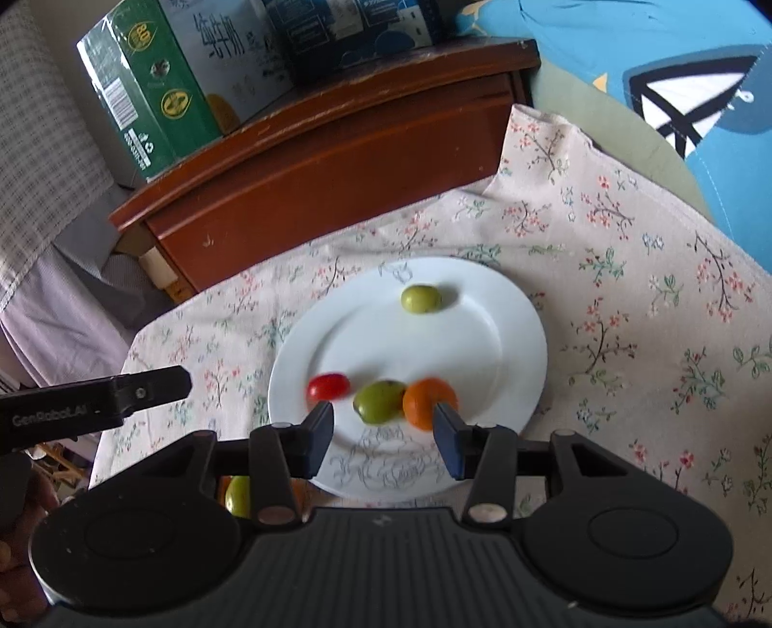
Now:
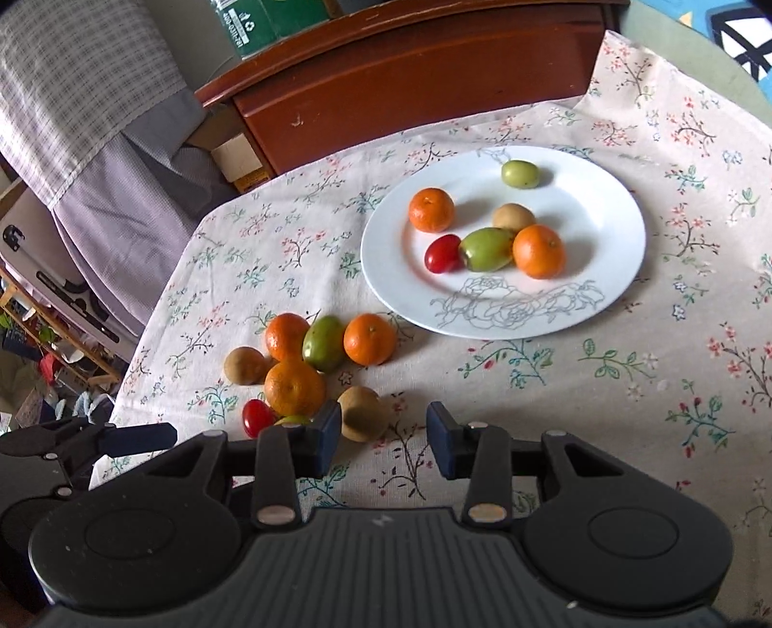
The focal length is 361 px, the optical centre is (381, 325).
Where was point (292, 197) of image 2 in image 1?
[212, 320]
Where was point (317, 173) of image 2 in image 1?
[233, 291]
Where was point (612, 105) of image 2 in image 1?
[524, 183]
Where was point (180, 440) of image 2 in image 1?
hidden
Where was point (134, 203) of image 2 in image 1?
[73, 314]
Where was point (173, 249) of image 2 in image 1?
[115, 357]
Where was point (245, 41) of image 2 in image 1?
[147, 164]
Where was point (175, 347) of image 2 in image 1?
hidden
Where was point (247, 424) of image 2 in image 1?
hidden
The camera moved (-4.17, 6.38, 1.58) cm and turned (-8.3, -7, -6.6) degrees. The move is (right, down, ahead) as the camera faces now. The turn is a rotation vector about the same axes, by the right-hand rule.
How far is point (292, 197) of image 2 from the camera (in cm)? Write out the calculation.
Same point in image 1: (212, 320)
Lens distortion: too large to triangulate
Depth ~ 38.6 cm
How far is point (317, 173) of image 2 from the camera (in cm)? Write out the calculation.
Same point in image 1: (233, 291)
Lens distortion: too large to triangulate
Depth ~ 39.5 cm
